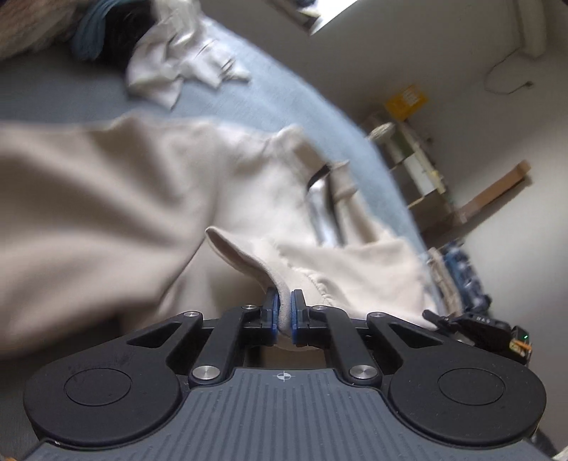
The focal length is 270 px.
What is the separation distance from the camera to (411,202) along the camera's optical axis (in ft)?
4.914

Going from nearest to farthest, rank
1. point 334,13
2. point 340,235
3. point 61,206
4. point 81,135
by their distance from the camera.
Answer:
1. point 61,206
2. point 81,135
3. point 340,235
4. point 334,13

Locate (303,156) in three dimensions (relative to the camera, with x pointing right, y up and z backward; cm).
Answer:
(2.7, 11.4, -38.5)

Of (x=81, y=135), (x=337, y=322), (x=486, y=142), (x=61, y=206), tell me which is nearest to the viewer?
(x=337, y=322)

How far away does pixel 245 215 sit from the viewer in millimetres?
265

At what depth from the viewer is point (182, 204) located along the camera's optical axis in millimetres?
209

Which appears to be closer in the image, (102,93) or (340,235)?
(102,93)

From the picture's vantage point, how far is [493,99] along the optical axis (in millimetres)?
1419

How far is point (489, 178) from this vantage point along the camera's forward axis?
4.762 ft

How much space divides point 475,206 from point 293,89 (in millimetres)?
1510

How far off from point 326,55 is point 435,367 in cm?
167.6

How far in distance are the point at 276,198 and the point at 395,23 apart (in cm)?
162.4

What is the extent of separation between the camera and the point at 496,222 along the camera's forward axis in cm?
139.6

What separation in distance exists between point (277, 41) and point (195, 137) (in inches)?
52.90

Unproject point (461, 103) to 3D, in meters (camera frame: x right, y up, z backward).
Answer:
(1.431, 1.056, -1.616)

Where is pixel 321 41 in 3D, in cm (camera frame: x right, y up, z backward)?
(20.4, 110.2, -122.8)

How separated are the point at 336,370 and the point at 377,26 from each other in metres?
1.755

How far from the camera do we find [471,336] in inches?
11.92

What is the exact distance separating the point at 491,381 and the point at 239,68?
58.7 cm

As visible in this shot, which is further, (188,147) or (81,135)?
(188,147)

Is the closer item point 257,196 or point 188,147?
point 188,147

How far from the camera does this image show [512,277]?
1258mm

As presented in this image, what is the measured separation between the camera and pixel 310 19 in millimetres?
1200
